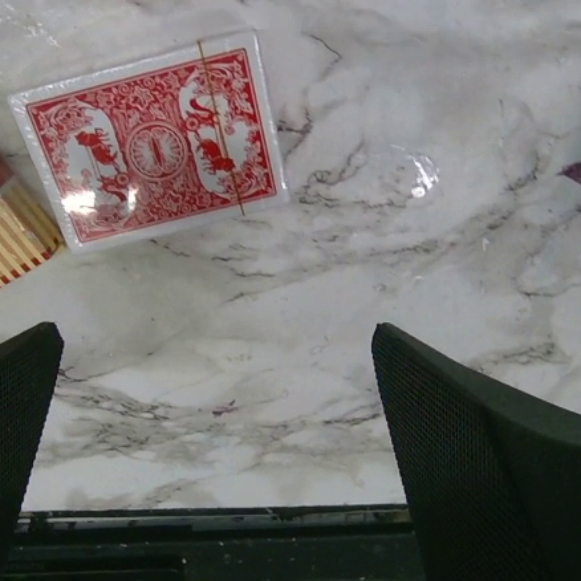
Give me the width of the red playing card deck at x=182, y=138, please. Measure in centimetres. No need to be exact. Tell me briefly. Close to 6 cm.
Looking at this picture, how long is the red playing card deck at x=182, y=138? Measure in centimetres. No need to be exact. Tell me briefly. Around 9 cm, longest side.
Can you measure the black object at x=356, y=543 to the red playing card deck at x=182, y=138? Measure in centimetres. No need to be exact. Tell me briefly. Best guess: 28 cm.
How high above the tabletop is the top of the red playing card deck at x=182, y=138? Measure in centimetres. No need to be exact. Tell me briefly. It reaches 2 cm.
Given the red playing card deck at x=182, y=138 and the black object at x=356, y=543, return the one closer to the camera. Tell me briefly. Pretty sure it's the red playing card deck.
